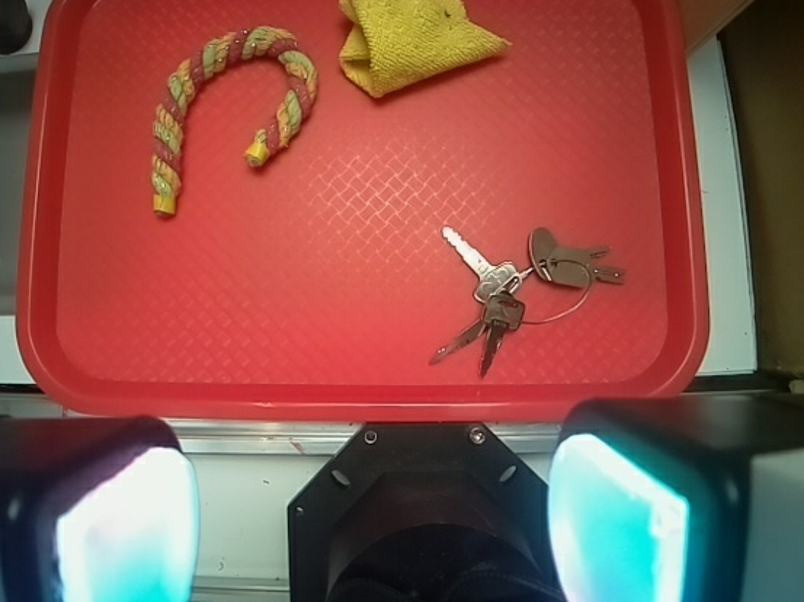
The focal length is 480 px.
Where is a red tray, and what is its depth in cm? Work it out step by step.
Position in the image: (349, 383)
Endpoints: (26, 178), (697, 178)
Size in pixels = 697 - 26 = 671 px
Physical size ~ 40.8 cm
Distance = focal length * physical size / size in pixels = 480 * 40.8 / 671 = 29.2 cm
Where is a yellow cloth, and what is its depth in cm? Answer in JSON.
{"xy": [407, 28], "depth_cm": 27.7}
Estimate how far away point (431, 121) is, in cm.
29.6
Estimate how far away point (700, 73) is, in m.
0.302
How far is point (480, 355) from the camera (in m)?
0.281
